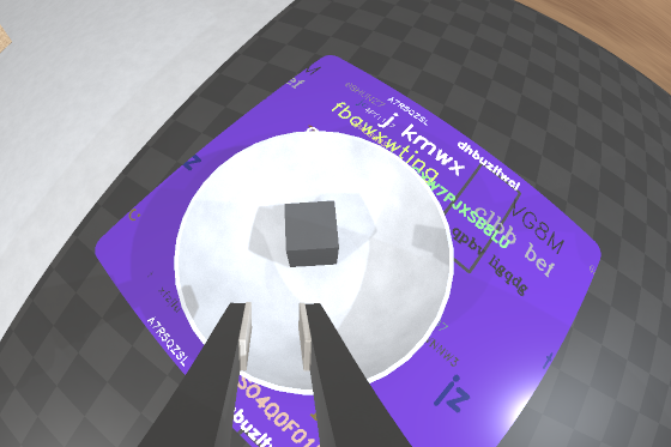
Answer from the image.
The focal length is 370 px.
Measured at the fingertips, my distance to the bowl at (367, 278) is 0.136 meters.
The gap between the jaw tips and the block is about 0.106 meters.
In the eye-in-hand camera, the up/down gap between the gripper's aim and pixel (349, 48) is 0.192 meters up.
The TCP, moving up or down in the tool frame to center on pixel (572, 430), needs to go 0.139 meters down.
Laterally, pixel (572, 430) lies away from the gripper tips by 0.239 meters right.
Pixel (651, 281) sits 0.390 meters from the gripper's fingertips.
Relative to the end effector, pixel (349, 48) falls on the right.
